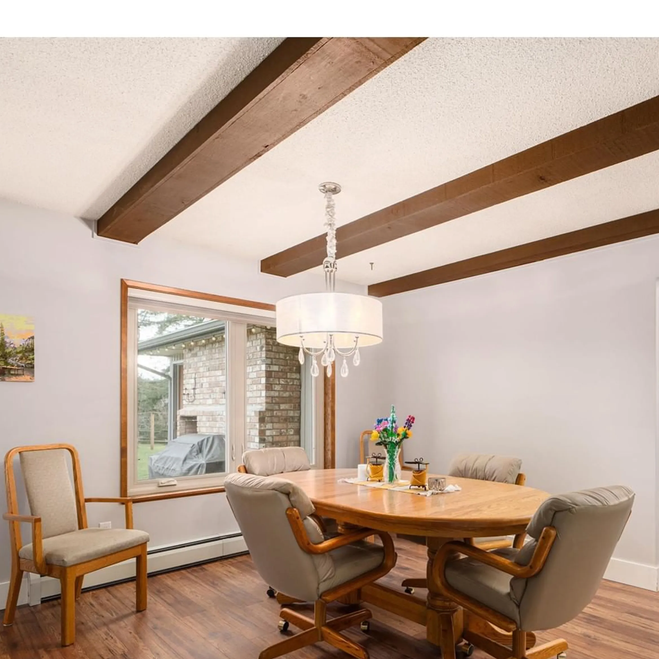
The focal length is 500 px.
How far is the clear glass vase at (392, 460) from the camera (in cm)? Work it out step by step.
Opposite edges: (392, 443), (392, 483)
Real size ≈ 24.9 cm
Size in pixels = 483 − 443 = 40 px
Depth = focal length × real size / size in pixels = 500 × 24.9 / 40 = 311.2 cm
